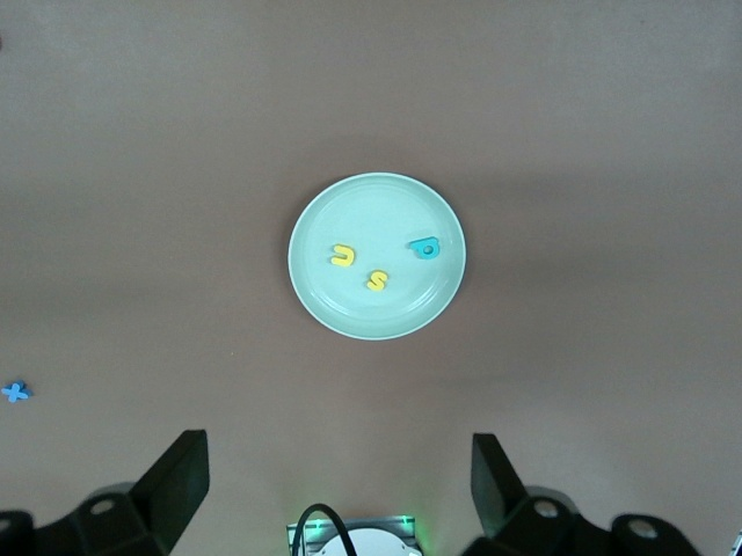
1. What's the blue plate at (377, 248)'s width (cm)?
19.7 centimeters
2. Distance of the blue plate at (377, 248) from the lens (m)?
0.512 meters
